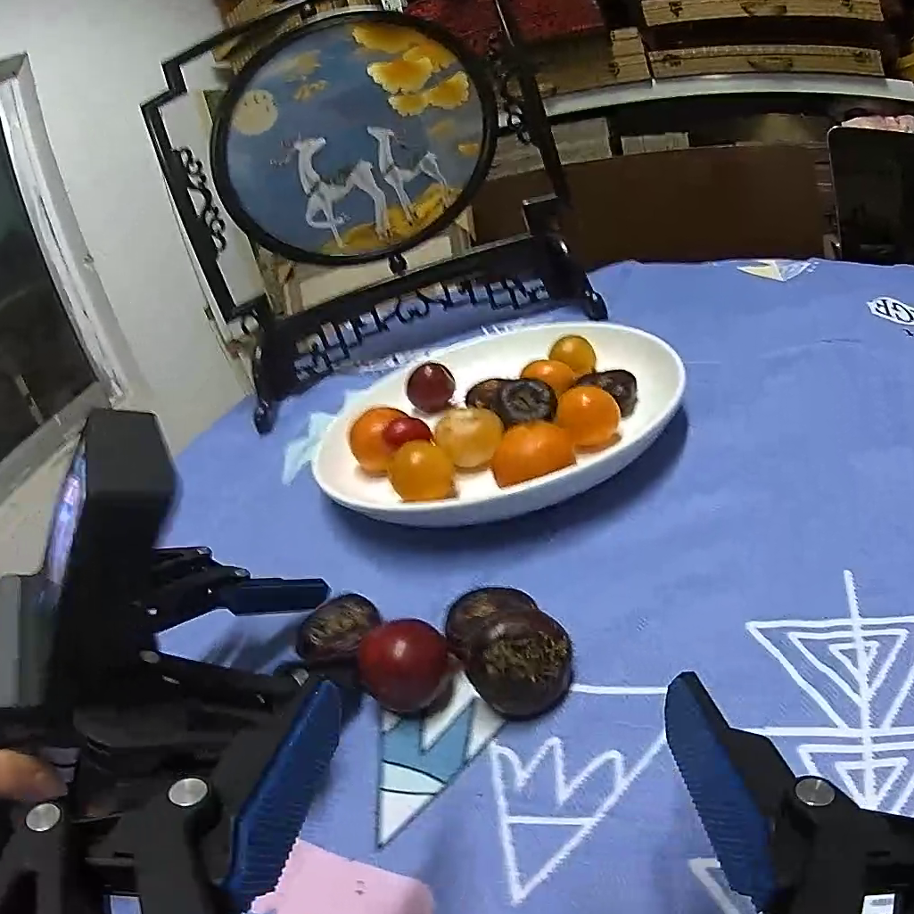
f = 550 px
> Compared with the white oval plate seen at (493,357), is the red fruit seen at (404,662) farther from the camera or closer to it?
Closer.
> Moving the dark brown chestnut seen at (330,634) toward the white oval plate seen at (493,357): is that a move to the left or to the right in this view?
Right.
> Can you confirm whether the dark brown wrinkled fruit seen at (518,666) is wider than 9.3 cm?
No.
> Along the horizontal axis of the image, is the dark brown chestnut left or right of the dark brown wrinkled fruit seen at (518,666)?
Left.
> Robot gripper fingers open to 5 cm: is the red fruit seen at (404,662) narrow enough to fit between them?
Yes.
